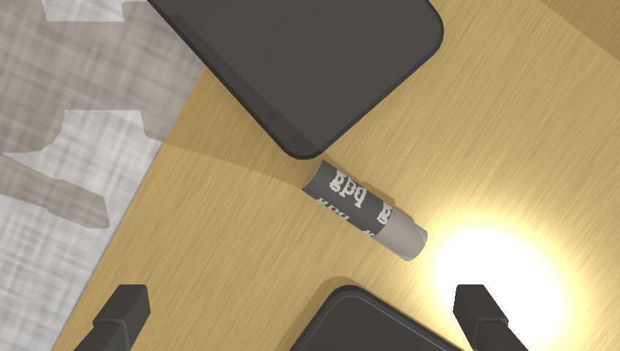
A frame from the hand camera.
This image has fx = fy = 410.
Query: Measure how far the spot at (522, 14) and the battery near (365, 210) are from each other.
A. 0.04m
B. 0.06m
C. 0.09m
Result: C. 0.09m
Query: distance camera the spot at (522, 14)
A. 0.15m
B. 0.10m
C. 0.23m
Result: A. 0.15m
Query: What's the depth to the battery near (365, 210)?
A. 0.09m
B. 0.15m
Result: B. 0.15m
